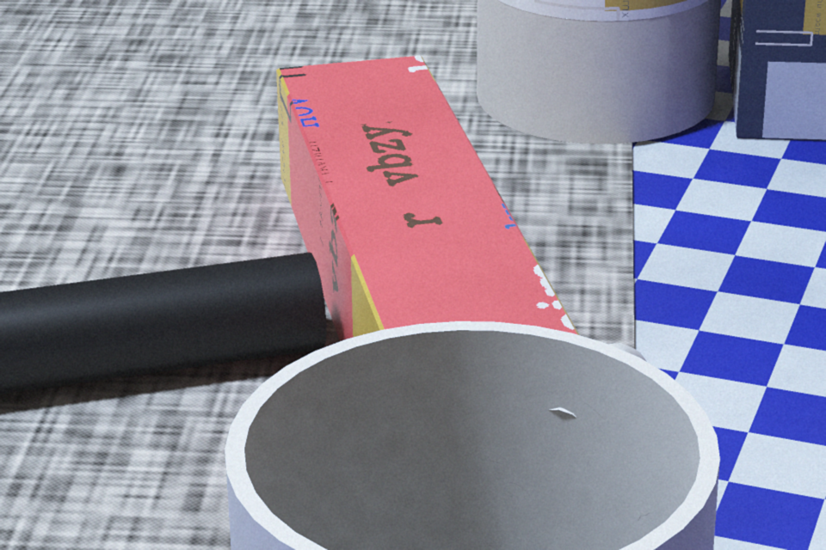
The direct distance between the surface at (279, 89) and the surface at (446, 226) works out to 10.8 cm.
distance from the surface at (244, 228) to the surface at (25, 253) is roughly 6.1 cm
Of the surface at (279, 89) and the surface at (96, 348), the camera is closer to the surface at (96, 348).
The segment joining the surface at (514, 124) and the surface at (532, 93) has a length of 1.4 cm.
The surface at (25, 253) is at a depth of 57.8 cm.
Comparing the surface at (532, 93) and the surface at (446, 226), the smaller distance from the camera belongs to the surface at (446, 226).
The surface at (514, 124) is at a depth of 64.8 cm.
